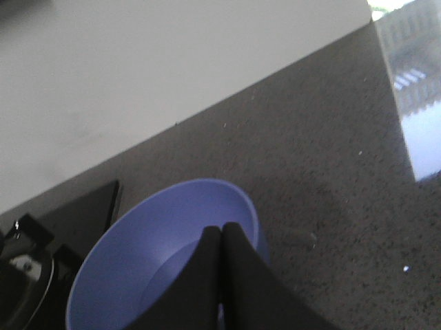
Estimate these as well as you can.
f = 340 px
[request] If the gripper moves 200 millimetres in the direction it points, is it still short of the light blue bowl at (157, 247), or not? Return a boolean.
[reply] false
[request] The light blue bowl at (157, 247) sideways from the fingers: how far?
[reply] left 5.7 centimetres
